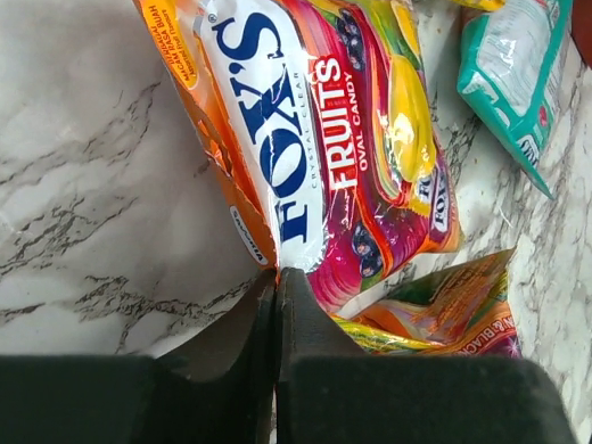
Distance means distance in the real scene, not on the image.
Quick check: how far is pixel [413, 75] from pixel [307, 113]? approximately 6.3 centimeters
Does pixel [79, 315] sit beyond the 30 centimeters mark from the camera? no
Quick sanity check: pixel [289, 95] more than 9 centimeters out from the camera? yes
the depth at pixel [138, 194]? approximately 15.4 centimeters
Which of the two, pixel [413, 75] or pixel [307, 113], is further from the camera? pixel [413, 75]
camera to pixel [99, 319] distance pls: approximately 14.6 centimeters
